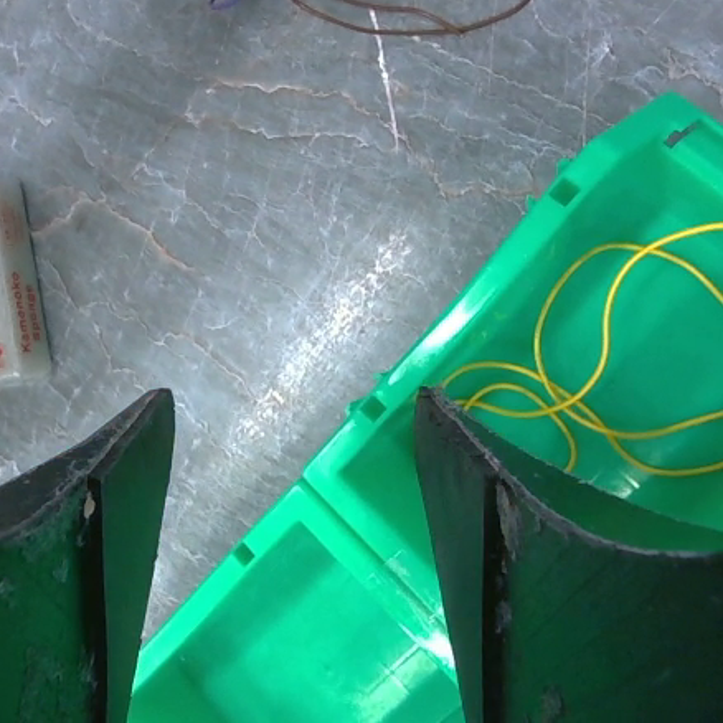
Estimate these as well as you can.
1. What distance lies between the green tray near (x=283, y=644) and the tips of the gripper? A rough figure will do.
202 mm
